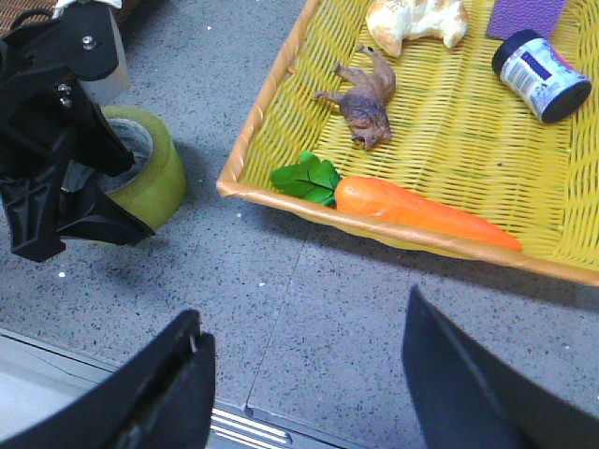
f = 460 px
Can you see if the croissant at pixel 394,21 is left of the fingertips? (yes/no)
no
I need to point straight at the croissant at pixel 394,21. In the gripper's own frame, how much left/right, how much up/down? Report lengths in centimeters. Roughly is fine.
right: 9cm, up: 9cm
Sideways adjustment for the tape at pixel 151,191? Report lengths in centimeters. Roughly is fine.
left: 12cm
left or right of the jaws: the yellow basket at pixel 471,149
right
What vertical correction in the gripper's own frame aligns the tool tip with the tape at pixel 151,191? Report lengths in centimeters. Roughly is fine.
down: 4cm
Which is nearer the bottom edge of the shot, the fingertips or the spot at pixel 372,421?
the spot at pixel 372,421
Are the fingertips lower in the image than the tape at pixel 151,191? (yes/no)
yes
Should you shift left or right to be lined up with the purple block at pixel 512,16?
right
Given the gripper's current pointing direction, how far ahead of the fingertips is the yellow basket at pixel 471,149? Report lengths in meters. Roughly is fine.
0.30m
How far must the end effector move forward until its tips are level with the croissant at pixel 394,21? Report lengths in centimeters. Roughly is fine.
39cm
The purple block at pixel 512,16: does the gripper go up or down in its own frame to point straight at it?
up
